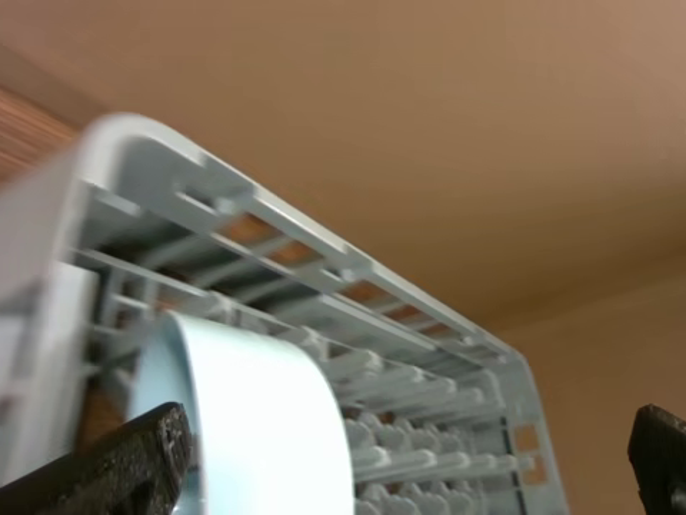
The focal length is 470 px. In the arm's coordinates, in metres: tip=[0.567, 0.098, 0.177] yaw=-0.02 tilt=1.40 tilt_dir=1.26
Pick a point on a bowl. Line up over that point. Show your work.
Bowl: at (249, 421)
Where the gripper would land: (225, 477)
Offset right in the image ≈ 0.002 m
Offset up in the image ≈ 0.015 m
Image right, in the arm's axes = (cos(yaw), sin(yaw)) = (cos(-0.02), sin(-0.02)) = (1.000, -0.020)
Image up, in the arm's axes = (-sin(yaw), cos(yaw)) = (0.020, 1.000)
Move = offset right * image right + offset up * image up = 0.002 * (1.000, -0.020) + 0.015 * (0.020, 1.000) = (0.002, 0.015) m
Goal = tip + move = (0.567, 0.098) + (0.002, 0.015) = (0.569, 0.113) m
Distance to move = sqrt(0.002^2 + 0.015^2) = 0.015 m
Lined up already (within 0.02 m)? 0.015 < 0.02, so yes
